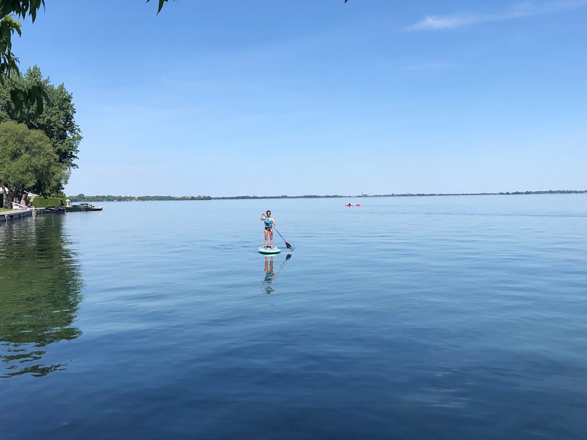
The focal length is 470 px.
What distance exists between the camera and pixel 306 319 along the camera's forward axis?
14.2 m

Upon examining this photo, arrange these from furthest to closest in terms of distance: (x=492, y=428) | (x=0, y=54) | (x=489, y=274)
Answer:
(x=489, y=274)
(x=492, y=428)
(x=0, y=54)

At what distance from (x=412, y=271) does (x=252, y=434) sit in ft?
59.1

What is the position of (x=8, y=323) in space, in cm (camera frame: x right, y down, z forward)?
(-818, 298, 1361)

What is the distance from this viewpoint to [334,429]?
24.0 feet

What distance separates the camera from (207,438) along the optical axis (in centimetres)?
707

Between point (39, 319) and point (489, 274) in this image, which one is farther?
point (489, 274)

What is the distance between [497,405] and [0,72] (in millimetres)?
9230

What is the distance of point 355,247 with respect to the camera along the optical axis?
36.0 meters

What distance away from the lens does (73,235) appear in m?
49.3

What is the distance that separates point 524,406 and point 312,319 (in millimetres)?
7016

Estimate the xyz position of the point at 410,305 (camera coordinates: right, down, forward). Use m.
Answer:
(3.95, 2.89, 16.01)

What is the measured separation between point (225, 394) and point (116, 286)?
1343cm

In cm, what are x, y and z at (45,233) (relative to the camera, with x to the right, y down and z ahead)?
(-2609, 139, 4998)

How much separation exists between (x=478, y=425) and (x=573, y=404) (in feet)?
6.91

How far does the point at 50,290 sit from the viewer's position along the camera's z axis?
19.0m

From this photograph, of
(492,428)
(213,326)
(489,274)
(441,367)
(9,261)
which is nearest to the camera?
(492,428)

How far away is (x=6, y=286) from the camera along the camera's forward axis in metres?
19.9

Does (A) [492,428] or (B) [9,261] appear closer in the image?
(A) [492,428]

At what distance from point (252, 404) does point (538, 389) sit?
533 centimetres

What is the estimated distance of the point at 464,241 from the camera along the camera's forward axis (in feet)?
132

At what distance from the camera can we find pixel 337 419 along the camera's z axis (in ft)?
25.2

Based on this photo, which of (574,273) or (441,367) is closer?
(441,367)
